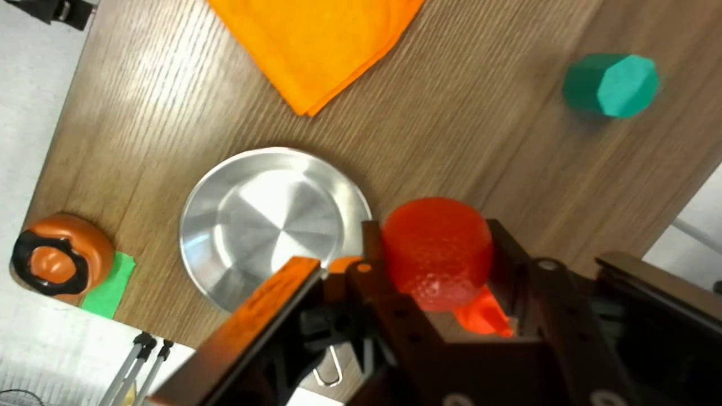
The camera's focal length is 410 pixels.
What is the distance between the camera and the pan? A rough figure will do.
31 centimeters.
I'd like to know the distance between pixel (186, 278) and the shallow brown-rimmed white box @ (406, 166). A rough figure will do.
No shallow brown-rimmed white box in this image.
